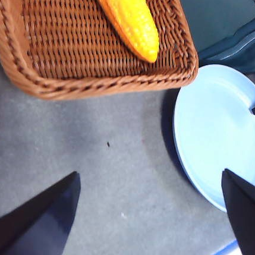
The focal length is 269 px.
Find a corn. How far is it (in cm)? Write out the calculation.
Pixel: (123, 8)
Opposite edges: (109, 21), (146, 3)
Size in the image = sqrt((146 - 109)^2 + (21 - 3)^2) = 41 px
True size ≈ 4.5 cm
Depth = focal length * true size / size in the image = 269 * 4.5 / 41 = 29.5 cm
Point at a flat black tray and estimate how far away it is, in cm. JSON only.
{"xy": [224, 23], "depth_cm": 46.4}
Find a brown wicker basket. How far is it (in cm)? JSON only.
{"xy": [46, 82], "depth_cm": 20.8}
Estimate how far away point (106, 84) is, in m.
0.236
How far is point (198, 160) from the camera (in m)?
0.343
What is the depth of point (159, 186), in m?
0.308
